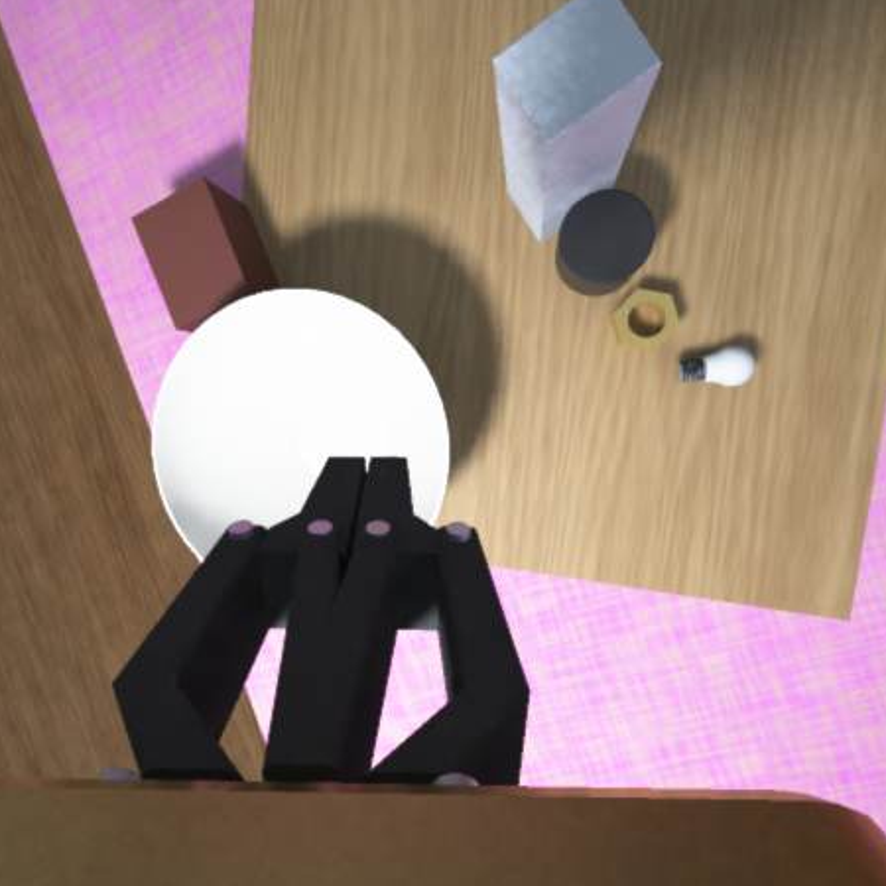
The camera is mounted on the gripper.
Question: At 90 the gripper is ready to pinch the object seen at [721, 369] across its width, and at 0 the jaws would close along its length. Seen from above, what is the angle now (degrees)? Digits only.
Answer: 6

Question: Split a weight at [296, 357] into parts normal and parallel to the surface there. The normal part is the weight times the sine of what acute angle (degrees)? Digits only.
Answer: 38

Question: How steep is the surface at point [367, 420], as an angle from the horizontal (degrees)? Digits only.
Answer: 0

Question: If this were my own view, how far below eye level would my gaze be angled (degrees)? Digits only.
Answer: 80

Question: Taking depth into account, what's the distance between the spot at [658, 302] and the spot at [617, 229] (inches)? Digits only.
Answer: 2

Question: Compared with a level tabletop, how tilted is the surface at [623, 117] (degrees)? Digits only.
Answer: 90

